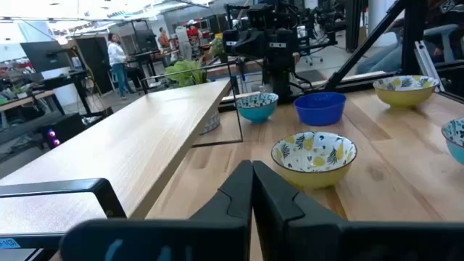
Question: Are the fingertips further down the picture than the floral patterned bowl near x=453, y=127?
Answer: Yes.

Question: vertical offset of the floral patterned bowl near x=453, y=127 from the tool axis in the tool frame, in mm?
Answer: It's 51 mm down.

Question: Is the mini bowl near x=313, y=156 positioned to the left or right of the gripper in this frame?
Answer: Right, judging by the image.

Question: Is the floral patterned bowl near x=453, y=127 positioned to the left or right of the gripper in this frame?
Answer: Right, judging by the image.

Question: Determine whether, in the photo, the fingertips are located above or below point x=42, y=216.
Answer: The fingertips appear above point x=42, y=216 in the photo.

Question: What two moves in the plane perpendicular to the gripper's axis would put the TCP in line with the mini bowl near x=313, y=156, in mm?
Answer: You'd move 122 mm right and 116 mm down.

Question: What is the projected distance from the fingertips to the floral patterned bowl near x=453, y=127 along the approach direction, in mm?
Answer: Close to 216 mm.

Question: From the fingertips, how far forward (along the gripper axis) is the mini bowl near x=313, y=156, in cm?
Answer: The mini bowl near x=313, y=156: 25.8 cm.

